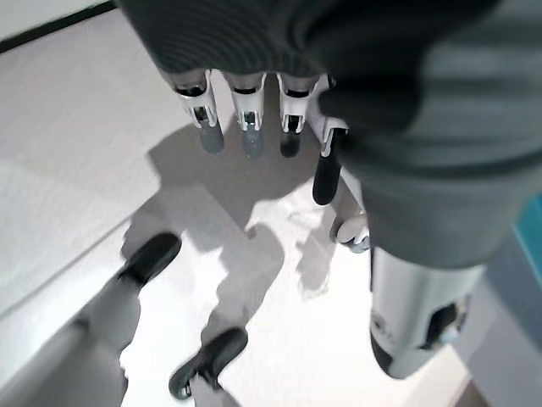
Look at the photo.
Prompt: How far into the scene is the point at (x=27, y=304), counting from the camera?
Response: Close to 53.0 centimetres.

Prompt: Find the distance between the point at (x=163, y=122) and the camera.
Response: 62.6 centimetres, roughly.

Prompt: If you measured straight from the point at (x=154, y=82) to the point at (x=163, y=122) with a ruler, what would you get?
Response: Somewhere around 9.4 centimetres.

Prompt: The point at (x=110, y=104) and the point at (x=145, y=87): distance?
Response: About 8.7 centimetres apart.

